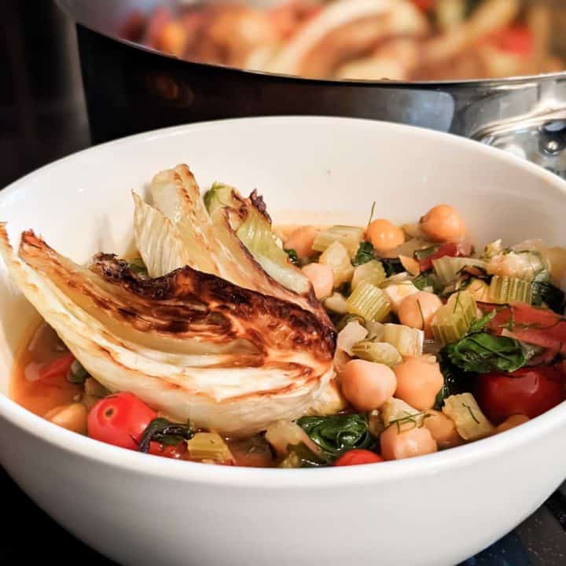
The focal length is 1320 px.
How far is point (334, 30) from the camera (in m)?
0.338
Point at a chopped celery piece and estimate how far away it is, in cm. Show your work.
Location: (339, 237)
Endpoints: (314, 241), (362, 237)
Size in the image = sqrt((362 - 314)**2 + (241 - 237)**2) = 48 px
True size ~ 1.4 cm
Distance = focal length * true size / size in the image = 1320 * 1.4 / 48 = 38.5 cm
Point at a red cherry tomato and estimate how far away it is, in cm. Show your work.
Location: (520, 392)
Endpoints: (478, 399), (564, 384)
Size in the image = sqrt((564 - 478)**2 + (399 - 384)**2) = 87 px
True size ~ 2.1 cm
Distance = focal length * true size / size in the image = 1320 * 2.1 / 87 = 31.9 cm
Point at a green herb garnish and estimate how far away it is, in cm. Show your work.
Location: (338, 432)
Endpoints: (297, 424), (373, 436)
Size in the image = sqrt((373 - 297)**2 + (436 - 424)**2) = 77 px
True size ~ 1.8 cm
Distance = focal length * true size / size in the image = 1320 * 1.8 / 77 = 30.9 cm
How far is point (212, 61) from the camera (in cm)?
36.4
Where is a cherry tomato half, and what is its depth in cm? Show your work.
Location: (119, 420)
Endpoints: (88, 424), (156, 414)
Size in the image = sqrt((156 - 88)**2 + (424 - 414)**2) = 69 px
True size ~ 1.6 cm
Distance = focal length * true size / size in the image = 1320 * 1.6 / 69 = 30.6 cm
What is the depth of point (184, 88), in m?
0.391
